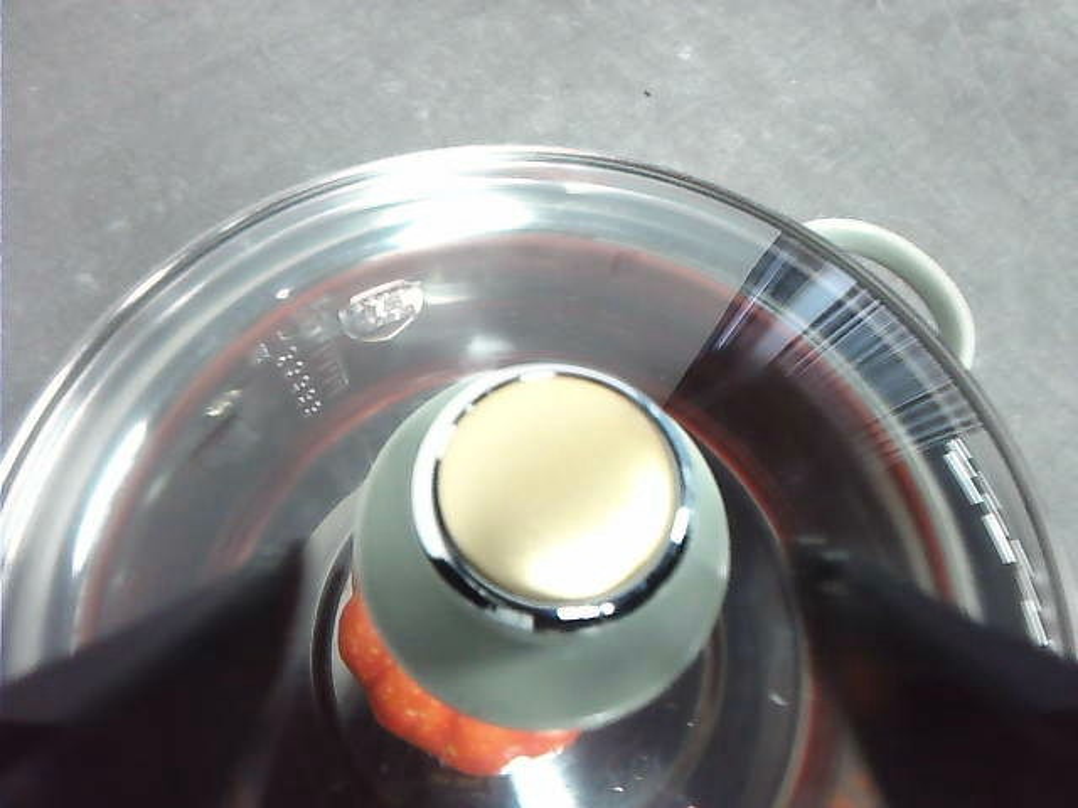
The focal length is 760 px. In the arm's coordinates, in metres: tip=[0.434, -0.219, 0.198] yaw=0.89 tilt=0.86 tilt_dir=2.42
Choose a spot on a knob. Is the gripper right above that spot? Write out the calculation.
Knob: pixel (556, 539)
Going straight down, the gripper lands at: (550, 559)
Gap right in the image: about 0.001 m
Gap up in the image: about -0.001 m
Image right, in the arm's axes = (cos(yaw), sin(yaw)) = (cos(0.89), sin(0.89)) = (0.629, 0.777)
Image up, in the arm's axes = (-sin(yaw), cos(yaw)) = (-0.777, 0.629)
Move = gap right * image right + gap up * image up = 0.001 * (0.629, 0.777) + (-0.001) * (-0.777, 0.629) = (0.001, 0.000) m
New position = tip + move = (0.434, -0.219) + (0.001, 0.000) = (0.435, -0.219) m
Length of the move = sqrt(0.001^2 + 0.000^2) = 0.001 m
Lined up (within 0.02 m)? 0.001 < 0.02, so yes
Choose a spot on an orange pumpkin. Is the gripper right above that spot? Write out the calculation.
Orange pumpkin: pixel (430, 721)
Going straight down, the gripper lands at: (550, 559)
Gap right in the image: about -0.012 m
Gap up in the image: about -0.034 m
Image right, in the arm's axes = (cos(yaw), sin(yaw)) = (cos(0.89), sin(0.89)) = (0.629, 0.777)
Image up, in the arm's axes = (-sin(yaw), cos(yaw)) = (-0.777, 0.629)
Move = gap right * image right + gap up * image up = -0.012 * (0.629, 0.777) + (-0.034) * (-0.777, 0.629) = (0.019, -0.031) m
New position = tip + move = (0.434, -0.219) + (0.019, -0.031) = (0.453, -0.250) m
Length of the move = sqrt(0.019^2 + (-0.031)^2) = 0.036 m
Lined up (within 0.02 m)? 0.036 >= 0.02, so no
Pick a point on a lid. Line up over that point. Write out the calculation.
Lid: pixel (255, 371)
Going straight down, the gripper lands at: (550, 559)
Gap right in the image: about -0.076 m
Gap up in the image: about 0.065 m
Image right, in the arm's axes = (cos(yaw), sin(yaw)) = (cos(0.89), sin(0.89)) = (0.629, 0.777)
Image up, in the arm's axes = (-sin(yaw), cos(yaw)) = (-0.777, 0.629)
Move = gap right * image right + gap up * image up = -0.076 * (0.629, 0.777) + 0.065 * (-0.777, 0.629) = (-0.098, -0.018) m
New position = tip + move = (0.434, -0.219) + (-0.098, -0.018) = (0.336, -0.237) m
Length of the move = sqrt((-0.098)^2 + (-0.018)^2) = 0.100 m
Lined up already (within 0.02 m)? 0.100 >= 0.02, so no
